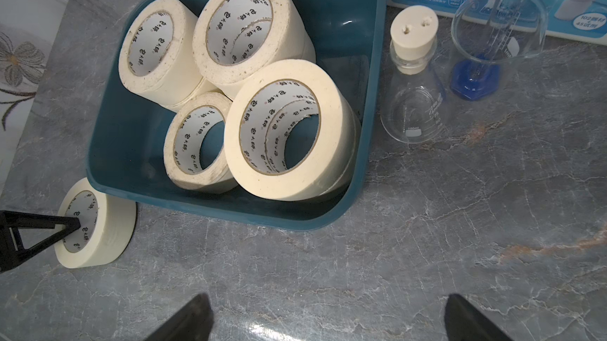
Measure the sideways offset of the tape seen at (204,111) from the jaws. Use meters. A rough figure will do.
Left by 0.16 m

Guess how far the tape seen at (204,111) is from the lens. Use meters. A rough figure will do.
0.31 m

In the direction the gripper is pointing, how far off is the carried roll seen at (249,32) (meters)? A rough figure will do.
0.27 m

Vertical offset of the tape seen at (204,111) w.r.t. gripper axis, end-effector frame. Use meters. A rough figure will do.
Up by 0.02 m

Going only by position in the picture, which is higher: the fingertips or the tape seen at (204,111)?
The tape seen at (204,111)

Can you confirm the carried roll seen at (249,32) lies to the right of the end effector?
No

